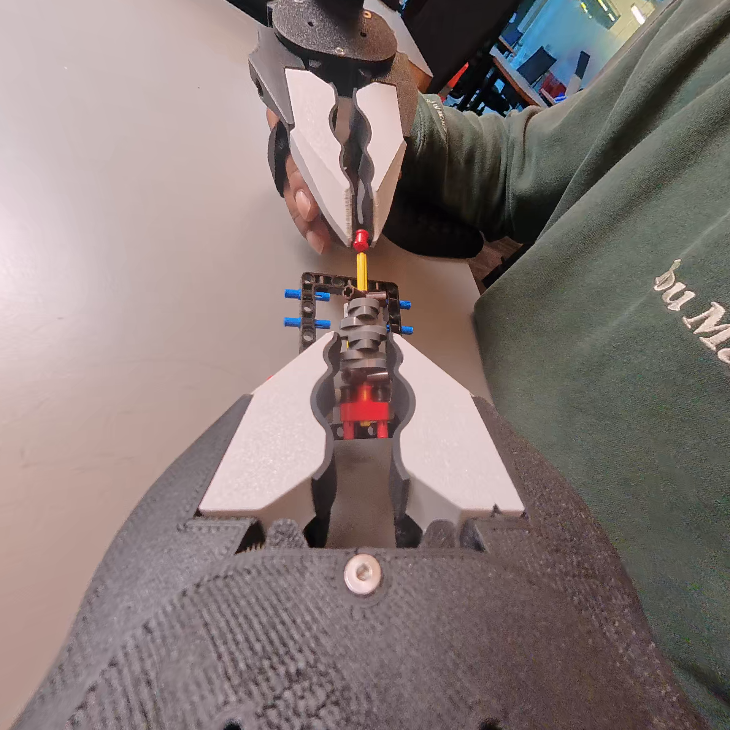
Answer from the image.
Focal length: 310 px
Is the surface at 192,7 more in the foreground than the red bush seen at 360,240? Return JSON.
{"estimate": false}
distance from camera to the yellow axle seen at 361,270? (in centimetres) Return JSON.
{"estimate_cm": 15.4}
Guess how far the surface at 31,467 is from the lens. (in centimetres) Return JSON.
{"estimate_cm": 11.3}
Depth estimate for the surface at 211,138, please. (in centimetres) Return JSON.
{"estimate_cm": 25.3}
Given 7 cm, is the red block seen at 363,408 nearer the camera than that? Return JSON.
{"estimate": false}
